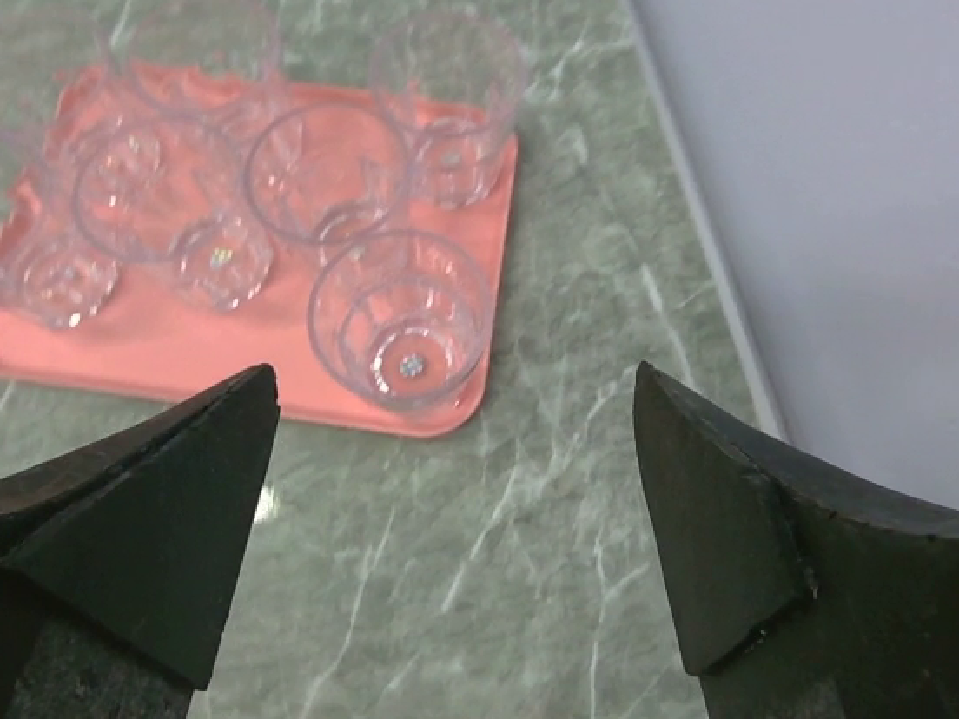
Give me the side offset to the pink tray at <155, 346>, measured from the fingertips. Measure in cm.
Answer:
left by 18.3
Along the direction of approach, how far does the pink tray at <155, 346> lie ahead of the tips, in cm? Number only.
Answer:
15.0
